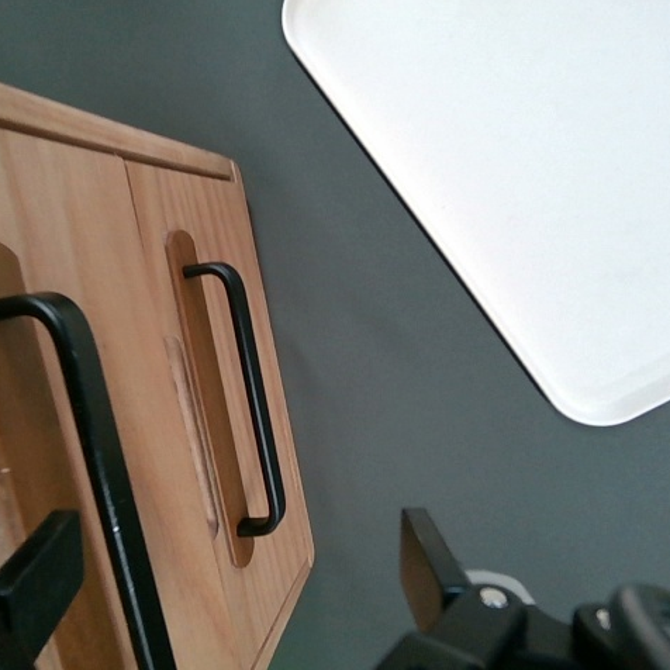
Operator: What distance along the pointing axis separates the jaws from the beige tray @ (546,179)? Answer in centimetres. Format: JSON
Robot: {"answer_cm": 22.1}
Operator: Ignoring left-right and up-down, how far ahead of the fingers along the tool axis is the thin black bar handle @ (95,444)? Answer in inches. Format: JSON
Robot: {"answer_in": 0.8}
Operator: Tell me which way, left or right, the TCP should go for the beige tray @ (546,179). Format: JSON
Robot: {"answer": "right"}
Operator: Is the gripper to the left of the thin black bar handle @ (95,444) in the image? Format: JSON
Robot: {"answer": false}
